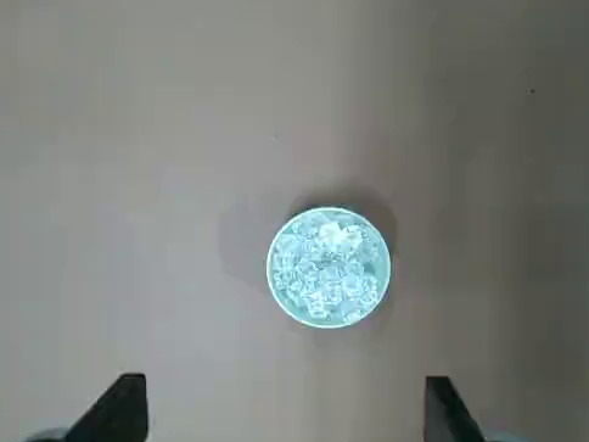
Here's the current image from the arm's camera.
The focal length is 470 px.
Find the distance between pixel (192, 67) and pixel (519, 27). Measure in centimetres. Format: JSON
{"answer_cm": 37.3}

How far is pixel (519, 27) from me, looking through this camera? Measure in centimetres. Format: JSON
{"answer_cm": 52.4}

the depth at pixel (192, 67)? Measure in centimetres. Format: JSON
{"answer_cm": 54.5}

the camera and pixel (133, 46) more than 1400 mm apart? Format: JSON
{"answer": false}

